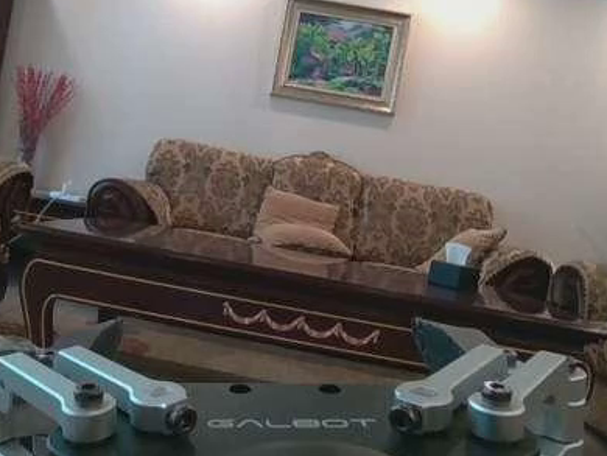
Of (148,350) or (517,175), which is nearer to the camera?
(148,350)

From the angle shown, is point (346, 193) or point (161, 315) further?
point (346, 193)

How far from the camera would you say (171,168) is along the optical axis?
3.599 m

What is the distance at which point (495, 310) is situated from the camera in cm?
181.3

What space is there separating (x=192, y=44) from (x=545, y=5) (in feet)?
7.454

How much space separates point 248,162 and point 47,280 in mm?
2010

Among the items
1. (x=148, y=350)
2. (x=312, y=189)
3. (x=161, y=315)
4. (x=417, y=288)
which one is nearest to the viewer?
(x=161, y=315)

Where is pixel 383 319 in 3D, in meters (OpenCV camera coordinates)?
(0.226, 0.262, 1.815)

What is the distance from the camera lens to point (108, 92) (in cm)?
387.3

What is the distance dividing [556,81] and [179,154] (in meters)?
2.410

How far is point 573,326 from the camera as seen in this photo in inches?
72.30

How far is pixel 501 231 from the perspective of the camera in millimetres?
3189

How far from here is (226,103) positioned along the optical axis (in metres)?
3.908

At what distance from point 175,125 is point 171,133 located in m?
0.055

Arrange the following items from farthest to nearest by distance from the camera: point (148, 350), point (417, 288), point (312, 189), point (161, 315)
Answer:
point (312, 189)
point (148, 350)
point (417, 288)
point (161, 315)

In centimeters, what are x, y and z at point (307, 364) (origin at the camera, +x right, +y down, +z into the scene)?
(1.0, 61.1, 279.8)

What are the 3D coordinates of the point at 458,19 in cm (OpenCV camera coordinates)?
(98.3, -133.9, 394.4)

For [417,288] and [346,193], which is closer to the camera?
[417,288]

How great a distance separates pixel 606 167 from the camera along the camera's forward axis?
3989 millimetres

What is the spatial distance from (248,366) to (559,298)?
4.956ft

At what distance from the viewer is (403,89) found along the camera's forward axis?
394.4 cm

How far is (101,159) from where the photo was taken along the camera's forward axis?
12.727 feet

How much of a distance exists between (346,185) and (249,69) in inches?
39.61
